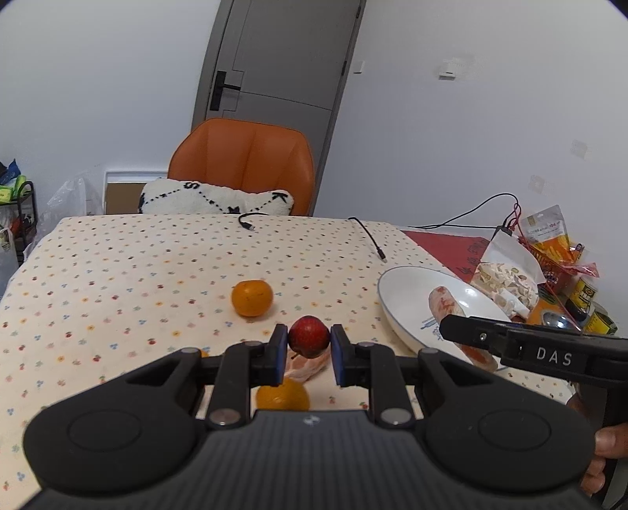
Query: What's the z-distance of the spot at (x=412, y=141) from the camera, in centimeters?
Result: Roughly 120.8 cm.
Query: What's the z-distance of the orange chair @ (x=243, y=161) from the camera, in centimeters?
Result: Roughly 91.8 cm.
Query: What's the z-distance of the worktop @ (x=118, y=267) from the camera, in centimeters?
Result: Roughly 30.9 cm.
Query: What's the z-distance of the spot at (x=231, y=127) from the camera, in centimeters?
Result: Roughly 89.1 cm.
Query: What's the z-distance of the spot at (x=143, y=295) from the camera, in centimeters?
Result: Roughly 28.0 cm.
